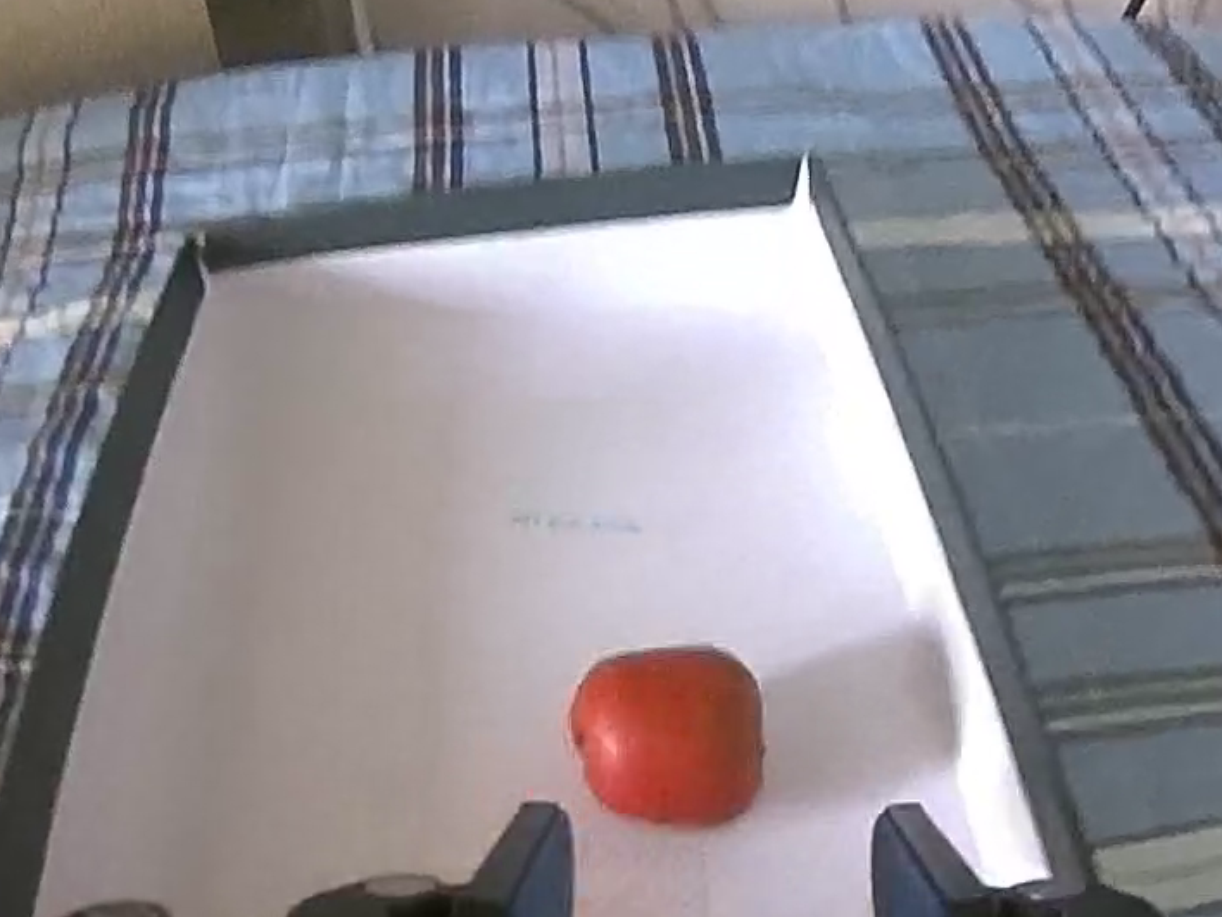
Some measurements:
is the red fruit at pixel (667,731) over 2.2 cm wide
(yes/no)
Yes
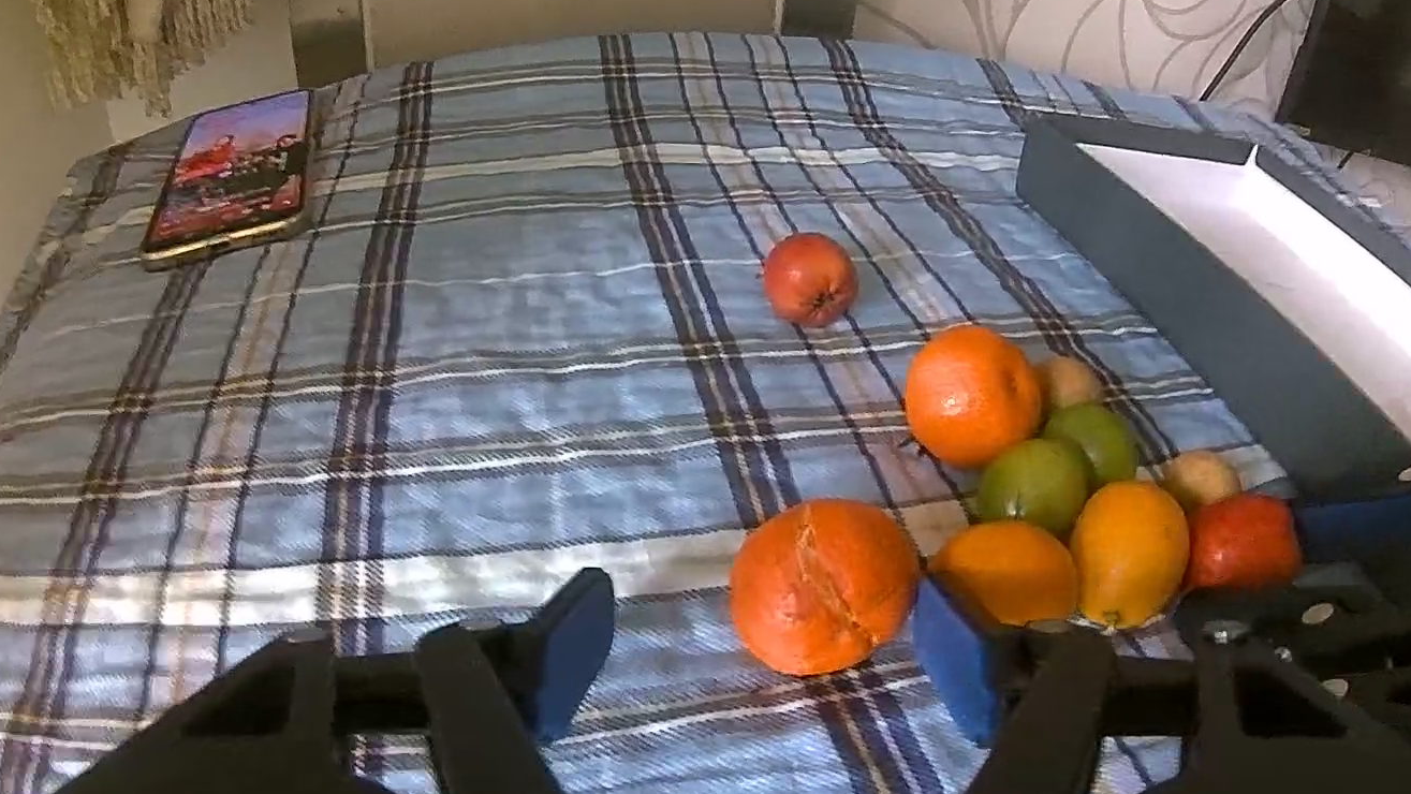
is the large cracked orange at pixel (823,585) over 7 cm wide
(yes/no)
No
